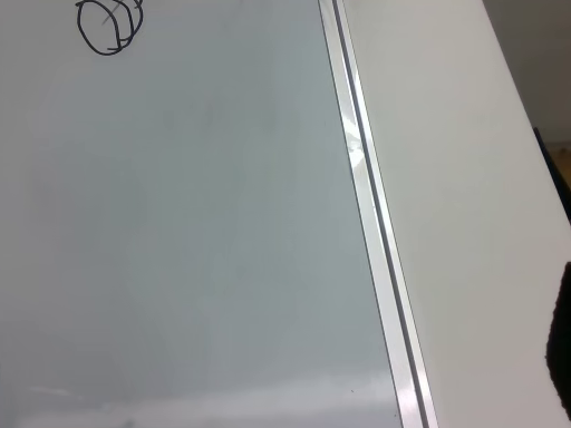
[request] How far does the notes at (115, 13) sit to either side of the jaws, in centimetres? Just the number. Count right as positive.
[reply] -9.8
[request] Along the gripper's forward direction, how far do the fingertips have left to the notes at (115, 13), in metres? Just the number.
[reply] 0.381
